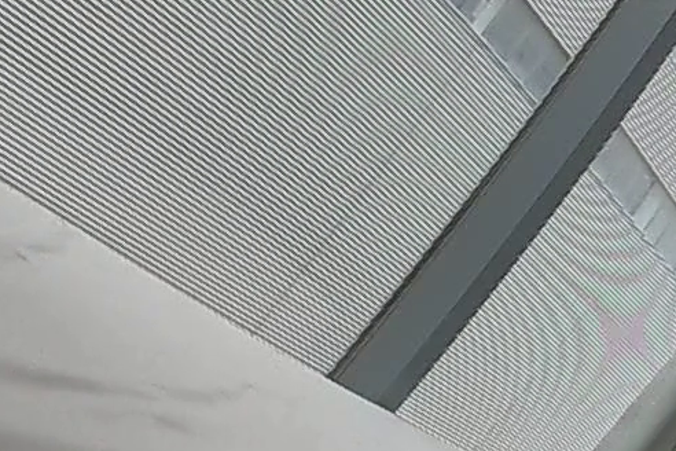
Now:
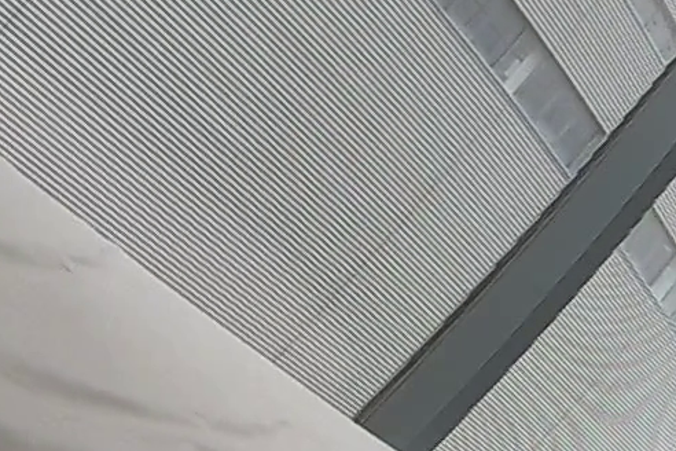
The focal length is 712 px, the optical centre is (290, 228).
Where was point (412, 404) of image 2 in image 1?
[393, 345]
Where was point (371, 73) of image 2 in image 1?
[324, 27]
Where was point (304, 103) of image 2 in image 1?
[259, 62]
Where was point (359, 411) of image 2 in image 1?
[336, 361]
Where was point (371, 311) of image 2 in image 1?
[344, 260]
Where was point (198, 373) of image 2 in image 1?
[166, 339]
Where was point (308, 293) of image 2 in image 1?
[280, 247]
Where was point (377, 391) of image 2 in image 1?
[357, 335]
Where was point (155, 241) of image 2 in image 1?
[125, 209]
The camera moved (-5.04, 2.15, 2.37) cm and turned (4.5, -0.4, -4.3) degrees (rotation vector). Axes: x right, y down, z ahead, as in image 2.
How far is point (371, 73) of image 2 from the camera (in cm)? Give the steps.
In image 1: (324, 27)
Lens distortion: small
With the camera's turn undone = (324, 27) rotated by (-4.5, 0.4, 4.3) degrees = (341, 89)
Shift in x = 341 - 371 = -30 px
Pixels from centre = 341 - 290 = 51 px
Depth = (focal length * move right - pixels from centre * move ahead) / shift = (712 * (-5.04) - 51 * 2.37) / (-30) = (-3588.48 - 120.87) / (-30) = -3709.35 / (-30) = 123.6 cm
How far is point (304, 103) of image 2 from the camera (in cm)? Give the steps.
In image 1: (259, 62)
Lens distortion: small
With the camera's turn undone = (259, 62) rotated by (-4.5, 0.4, 4.3) degrees = (275, 118)
Shift in x = 275 - 304 = -29 px
Pixels from centre = 275 - 290 = -15 px
Depth = (focal length * move right - pixels from centre * move ahead) / shift = (712 * (-5.04) - (-15) * 2.37) / (-29) = (-3588.48 - (-35.55)) / (-29) = -3552.93 / (-29) = 122.5 cm
